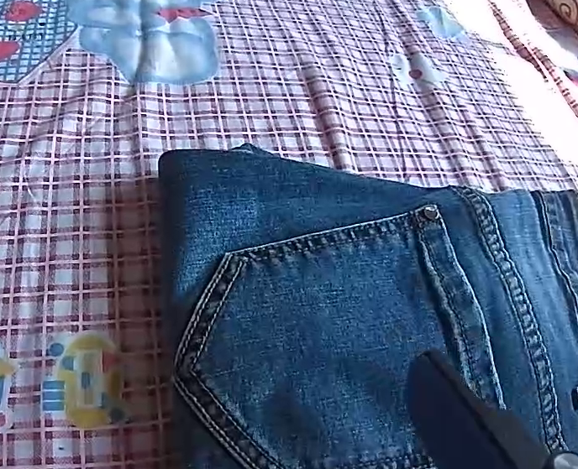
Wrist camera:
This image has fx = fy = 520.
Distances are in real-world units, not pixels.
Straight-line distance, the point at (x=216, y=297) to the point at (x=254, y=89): 0.162 m.
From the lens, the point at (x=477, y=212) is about 0.256 m away.
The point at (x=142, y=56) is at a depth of 0.303 m.
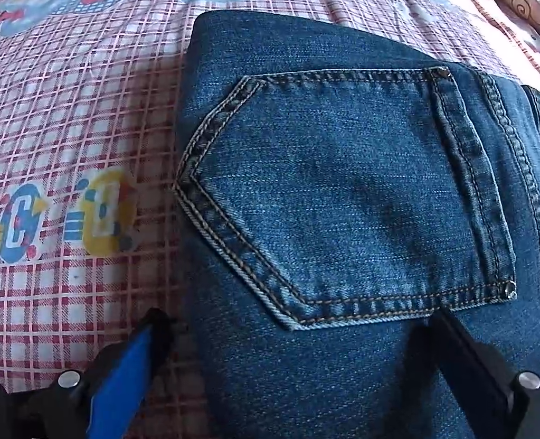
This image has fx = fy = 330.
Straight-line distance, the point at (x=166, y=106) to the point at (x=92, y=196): 0.059 m.
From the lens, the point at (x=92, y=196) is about 0.127 m away.
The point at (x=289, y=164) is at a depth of 0.112 m.
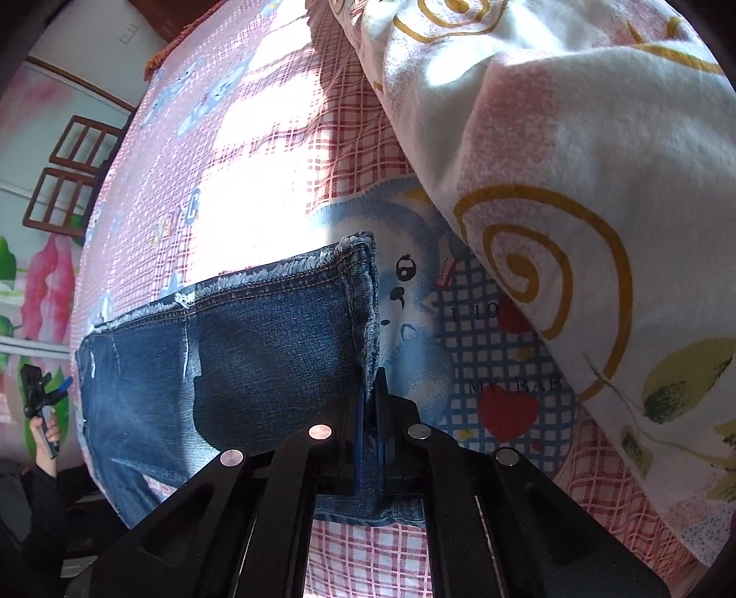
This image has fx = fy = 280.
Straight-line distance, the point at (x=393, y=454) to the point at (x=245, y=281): 0.131 m.
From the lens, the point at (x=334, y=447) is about 0.072 m away.
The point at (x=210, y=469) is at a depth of 0.057 m.
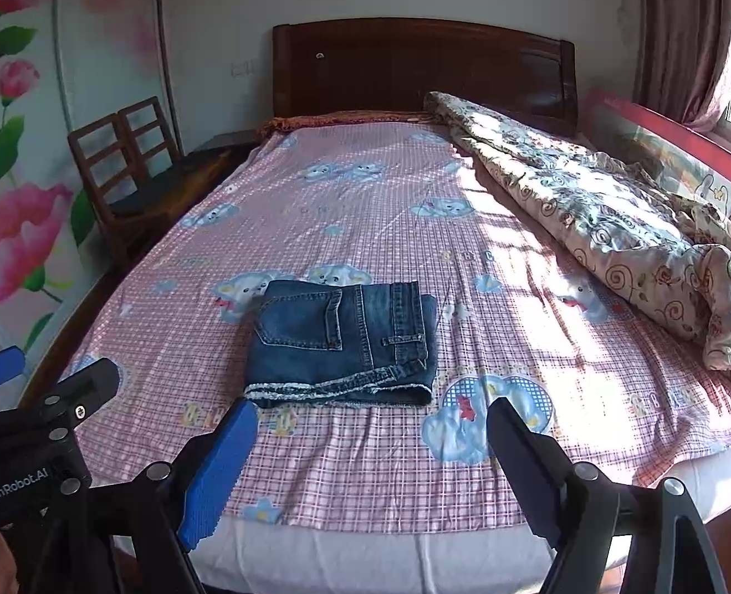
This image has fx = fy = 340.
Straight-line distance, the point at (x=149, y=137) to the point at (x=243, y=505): 1.908 m.
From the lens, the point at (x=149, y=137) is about 1.450 m away.
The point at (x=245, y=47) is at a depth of 1.581 m.
